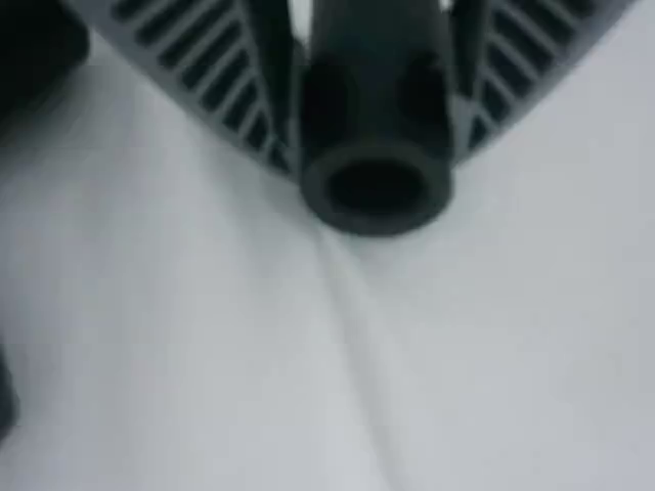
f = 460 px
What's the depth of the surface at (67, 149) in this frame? 133mm
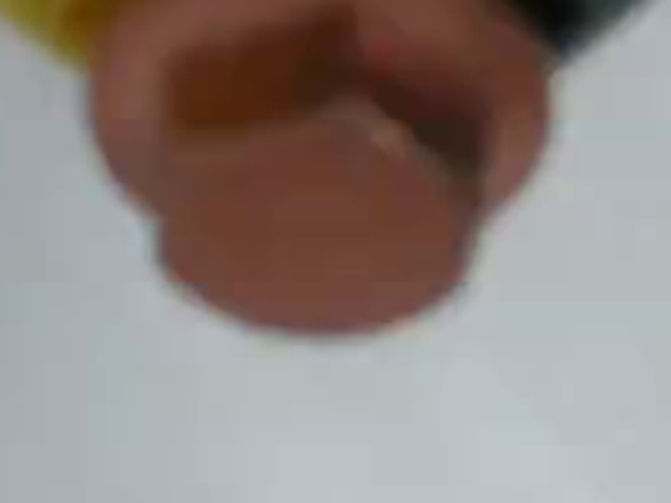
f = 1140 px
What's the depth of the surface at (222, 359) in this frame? 244mm
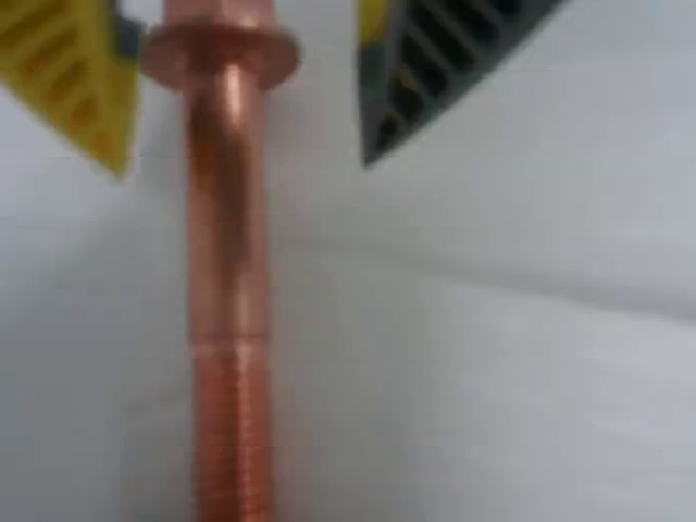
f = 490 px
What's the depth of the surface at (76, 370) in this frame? 147mm
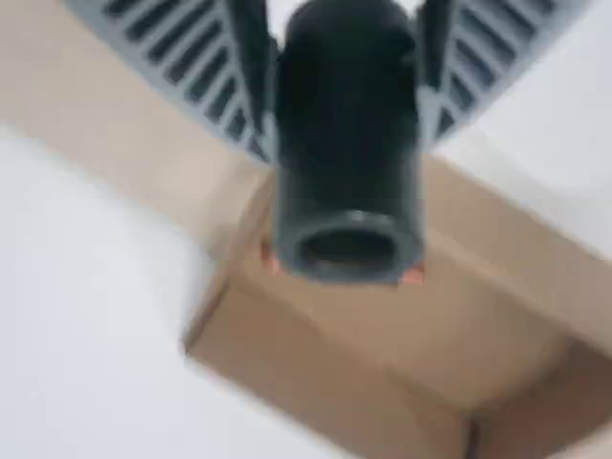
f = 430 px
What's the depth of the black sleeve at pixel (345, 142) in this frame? 105mm
